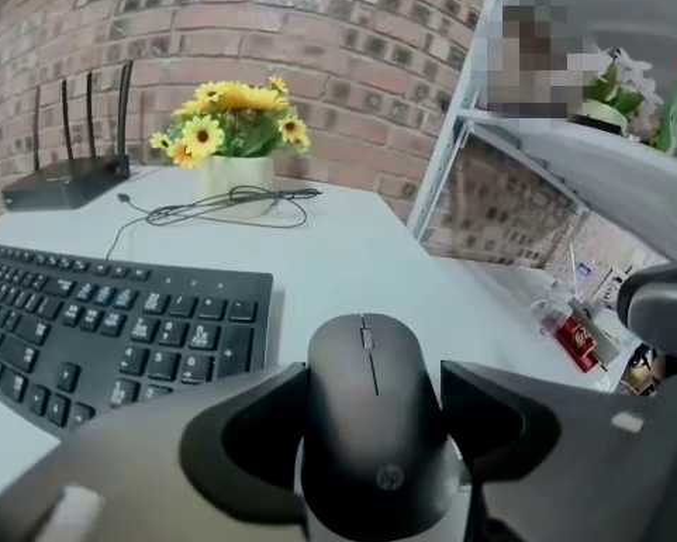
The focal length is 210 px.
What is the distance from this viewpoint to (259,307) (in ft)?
0.436

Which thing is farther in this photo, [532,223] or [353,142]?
[532,223]

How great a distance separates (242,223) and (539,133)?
17.27 inches

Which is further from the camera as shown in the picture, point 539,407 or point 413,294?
point 413,294

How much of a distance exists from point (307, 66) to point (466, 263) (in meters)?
0.716

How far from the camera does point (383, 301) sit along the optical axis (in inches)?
7.82

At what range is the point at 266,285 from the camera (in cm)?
14.7

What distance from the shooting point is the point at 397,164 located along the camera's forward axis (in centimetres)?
47.5

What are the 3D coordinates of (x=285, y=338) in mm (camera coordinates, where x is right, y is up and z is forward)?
(-39, -48, 149)

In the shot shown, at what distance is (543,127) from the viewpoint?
0.177 m

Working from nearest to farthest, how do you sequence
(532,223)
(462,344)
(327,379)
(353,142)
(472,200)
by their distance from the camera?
1. (327,379)
2. (462,344)
3. (353,142)
4. (472,200)
5. (532,223)

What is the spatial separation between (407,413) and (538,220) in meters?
1.003

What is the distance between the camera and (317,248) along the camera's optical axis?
0.251 meters

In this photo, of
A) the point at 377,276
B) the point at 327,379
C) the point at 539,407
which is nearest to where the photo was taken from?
the point at 539,407

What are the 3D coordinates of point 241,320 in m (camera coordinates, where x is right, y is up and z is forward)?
(-0.058, -0.029, 0.123)

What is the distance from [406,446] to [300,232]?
0.815 feet

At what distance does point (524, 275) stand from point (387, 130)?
0.794 meters

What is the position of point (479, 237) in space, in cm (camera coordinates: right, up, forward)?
(49.8, 11.9, 64.8)

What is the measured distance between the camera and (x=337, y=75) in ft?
1.123

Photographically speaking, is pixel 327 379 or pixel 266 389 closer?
pixel 266 389

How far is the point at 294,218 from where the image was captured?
30.2cm

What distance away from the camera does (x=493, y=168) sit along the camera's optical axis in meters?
0.491

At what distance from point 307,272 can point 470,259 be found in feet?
2.367
